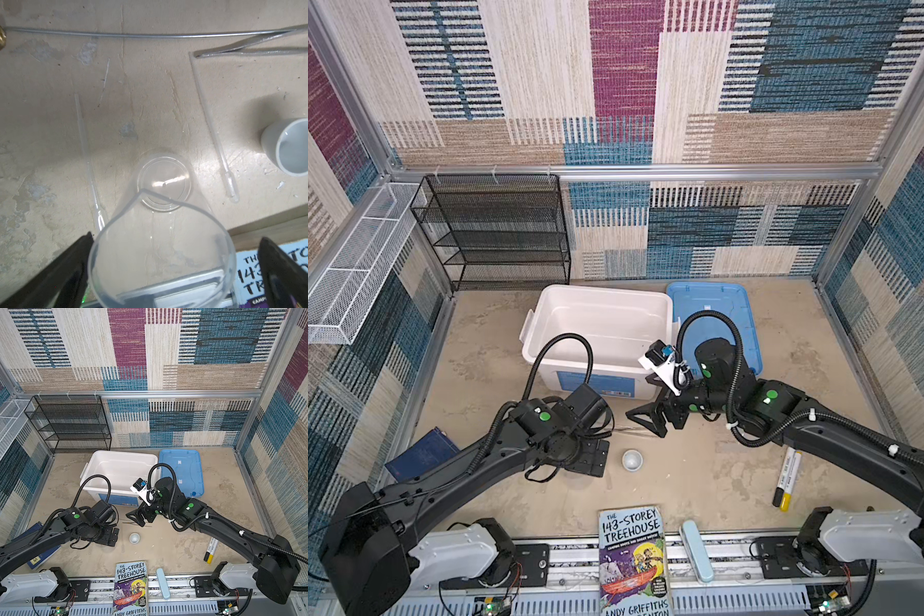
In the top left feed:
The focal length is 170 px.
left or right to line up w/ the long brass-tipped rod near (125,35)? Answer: left
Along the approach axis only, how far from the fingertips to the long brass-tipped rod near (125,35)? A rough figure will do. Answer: 0.11 meters
